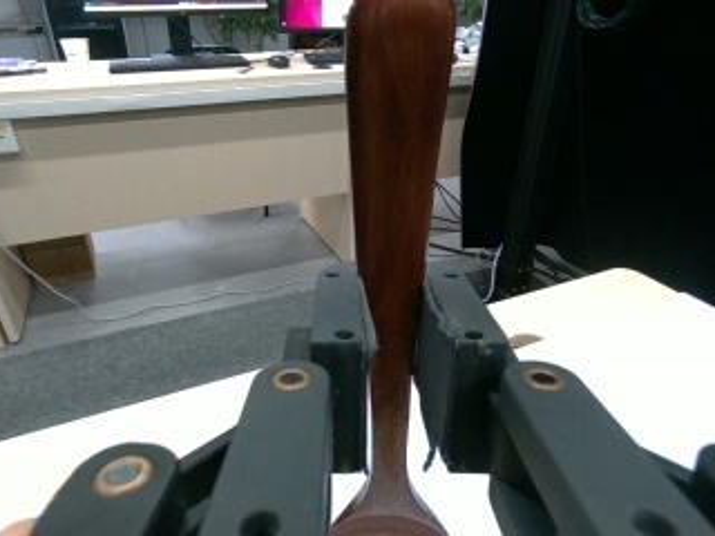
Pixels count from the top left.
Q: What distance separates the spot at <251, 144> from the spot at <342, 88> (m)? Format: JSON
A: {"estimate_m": 0.338}
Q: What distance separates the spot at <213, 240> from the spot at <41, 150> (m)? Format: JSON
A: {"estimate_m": 0.916}
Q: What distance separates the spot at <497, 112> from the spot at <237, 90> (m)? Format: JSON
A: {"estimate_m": 0.787}
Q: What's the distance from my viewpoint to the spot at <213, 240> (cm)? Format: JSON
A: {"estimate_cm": 214.6}
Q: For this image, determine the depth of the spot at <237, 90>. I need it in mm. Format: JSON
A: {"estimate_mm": 1392}
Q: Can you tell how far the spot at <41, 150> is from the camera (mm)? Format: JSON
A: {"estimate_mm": 1274}
